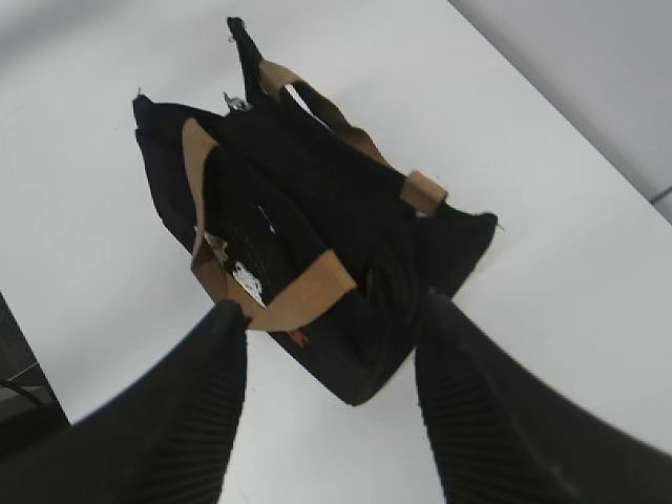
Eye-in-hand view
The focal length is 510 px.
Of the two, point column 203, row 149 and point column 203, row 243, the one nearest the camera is point column 203, row 149.
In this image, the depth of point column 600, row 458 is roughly six centimetres.
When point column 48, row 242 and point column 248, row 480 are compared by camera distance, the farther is point column 48, row 242.
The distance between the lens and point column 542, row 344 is forty-seven centimetres.
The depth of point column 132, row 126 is fifty-five centimetres.
